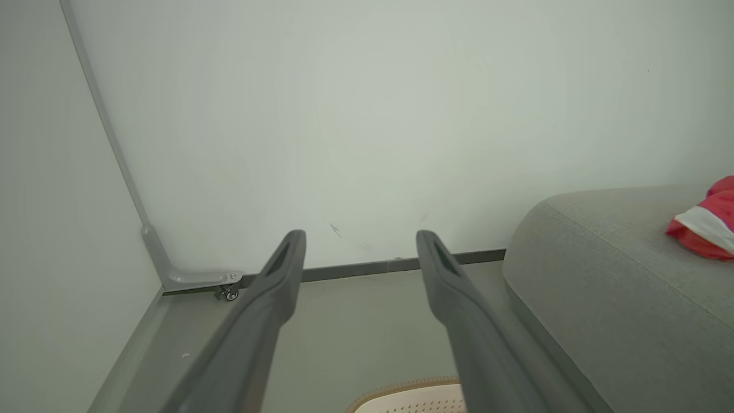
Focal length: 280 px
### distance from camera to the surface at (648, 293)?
15.4 inches from the camera.

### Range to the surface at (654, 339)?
Depth: 14.6 inches.

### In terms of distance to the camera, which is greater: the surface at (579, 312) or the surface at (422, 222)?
Farther: the surface at (422, 222)

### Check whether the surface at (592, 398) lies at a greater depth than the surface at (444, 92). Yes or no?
No.

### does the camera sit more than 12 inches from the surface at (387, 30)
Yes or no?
Yes.

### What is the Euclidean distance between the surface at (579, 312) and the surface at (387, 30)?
Approximately 26.8 inches.

